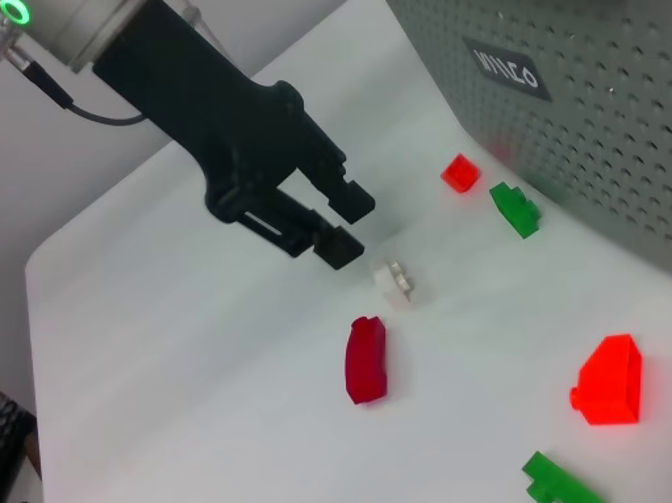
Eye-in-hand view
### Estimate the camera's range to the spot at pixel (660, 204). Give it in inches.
Around 11.2 in.

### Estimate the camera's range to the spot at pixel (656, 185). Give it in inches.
Around 10.9 in.

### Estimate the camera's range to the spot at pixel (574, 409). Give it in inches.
Around 12.1 in.

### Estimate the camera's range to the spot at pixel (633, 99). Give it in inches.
Around 9.8 in.

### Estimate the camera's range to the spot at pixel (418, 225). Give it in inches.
Around 17.9 in.

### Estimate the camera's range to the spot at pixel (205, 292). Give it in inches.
Around 21.1 in.

